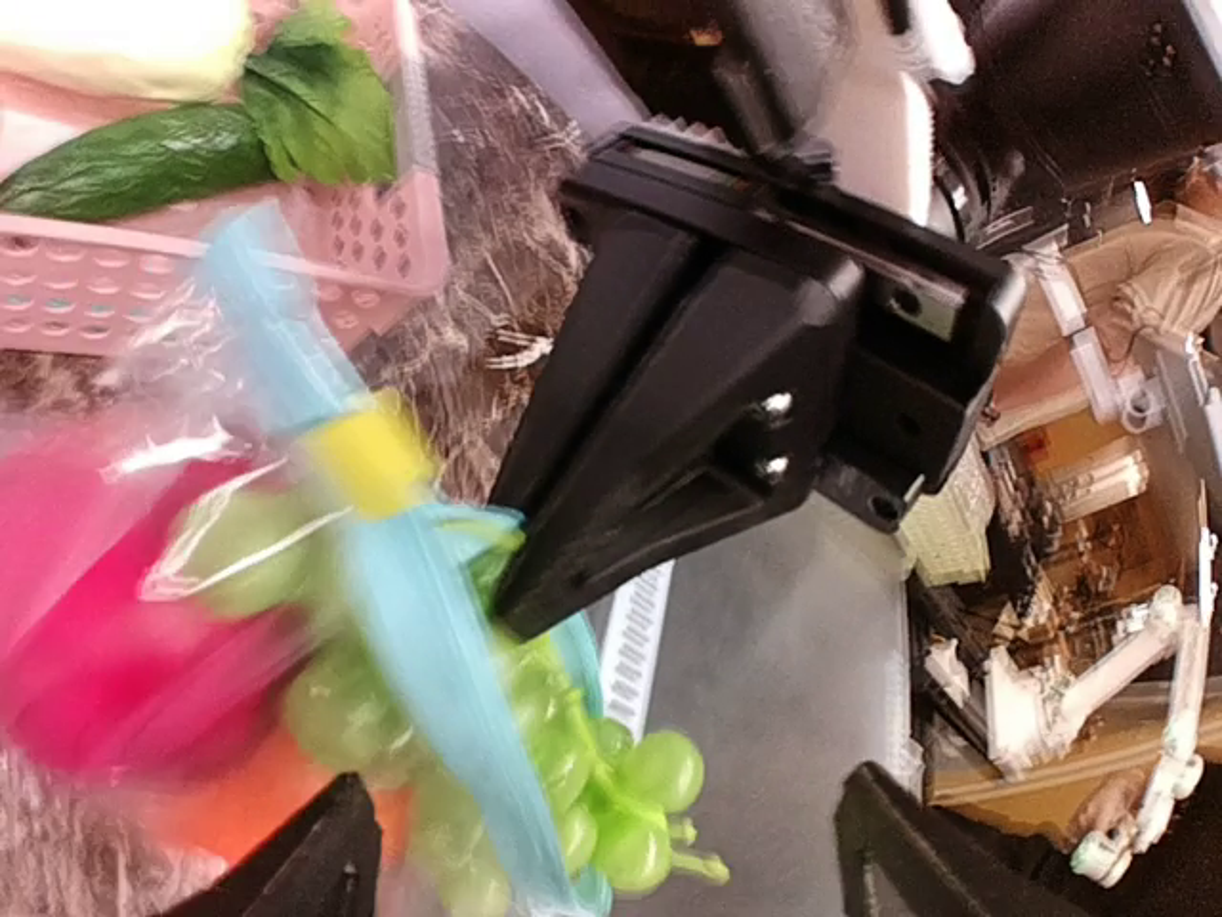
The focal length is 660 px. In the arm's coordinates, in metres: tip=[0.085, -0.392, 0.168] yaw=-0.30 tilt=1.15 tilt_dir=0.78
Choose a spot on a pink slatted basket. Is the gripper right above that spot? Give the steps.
Pink slatted basket: pixel (83, 285)
Going straight down, the gripper lands at: (275, 783)
Gap right in the picture ≈ -0.113 m
Gap up in the picture ≈ 0.125 m
Picture right, in the arm's axes = (cos(yaw), sin(yaw)) = (cos(-0.30), sin(-0.30)) = (0.955, -0.296)
Picture up, in the arm's axes = (-sin(yaw), cos(yaw)) = (0.296, 0.955)
Move = gap right * picture right + gap up * picture up = -0.113 * (0.955, -0.296) + 0.125 * (0.296, 0.955) = (-0.071, 0.153) m
Target = tip + move = (0.085, -0.392) + (-0.071, 0.153) = (0.014, -0.239) m
Distance to move = sqrt((-0.071)^2 + 0.153^2) = 0.169 m
Lined up (within 0.02 m)? 0.169 >= 0.02, so no
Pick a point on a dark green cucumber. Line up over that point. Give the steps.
Dark green cucumber: pixel (142, 163)
Going straight down, the gripper lands at: (275, 783)
Gap right in the picture ≈ -0.122 m
Gap up in the picture ≈ 0.199 m
Picture right, in the arm's axes = (cos(yaw), sin(yaw)) = (cos(-0.30), sin(-0.30)) = (0.955, -0.296)
Picture up, in the arm's axes = (-sin(yaw), cos(yaw)) = (0.296, 0.955)
Move = gap right * picture right + gap up * picture up = -0.122 * (0.955, -0.296) + 0.199 * (0.296, 0.955) = (-0.058, 0.226) m
Target = tip + move = (0.085, -0.392) + (-0.058, 0.226) = (0.027, -0.166) m
Distance to move = sqrt((-0.058)^2 + 0.226^2) = 0.233 m
Lined up to begin with (within 0.02 m)? 0.233 >= 0.02, so no
